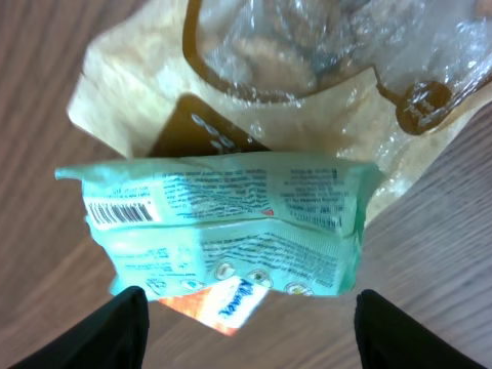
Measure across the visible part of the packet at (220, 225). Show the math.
Real span ≈ 10.7 cm
Edges: (91, 229), (363, 222)
Span in pixels = sqrt((363 - 91)^2 + (229 - 222)^2) = 272 px
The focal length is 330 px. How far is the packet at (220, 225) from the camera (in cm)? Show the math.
Depth = focal length * real span / span in pixels = 330 * 10.7 / 272 = 13.0 cm
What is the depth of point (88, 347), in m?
0.063
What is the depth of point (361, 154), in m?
0.146
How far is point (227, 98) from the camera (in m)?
0.140
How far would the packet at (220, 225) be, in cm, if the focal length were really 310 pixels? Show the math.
Depth = focal length * real span / span in pixels = 310 * 10.7 / 272 = 12.2 cm
